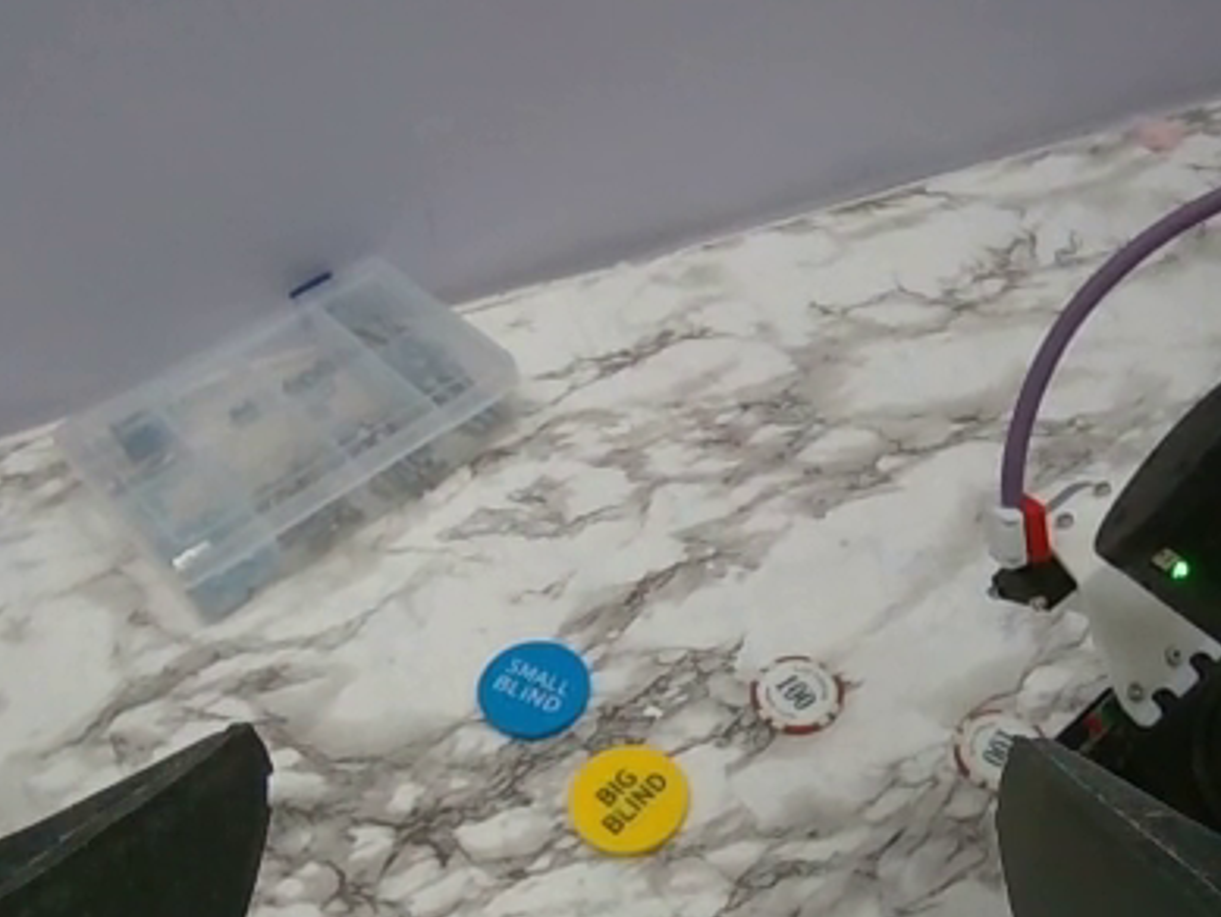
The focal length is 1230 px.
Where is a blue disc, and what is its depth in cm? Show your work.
Position in the image: (538, 679)
Edges: (478, 690), (588, 690)
Span in pixels = 588 - 478 = 110 px
Real span ≈ 4.9 cm
Depth = focal length * real span / span in pixels = 1230 * 4.9 / 110 = 54.8 cm
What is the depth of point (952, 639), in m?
0.557
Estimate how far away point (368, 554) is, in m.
0.608
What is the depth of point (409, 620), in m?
0.581
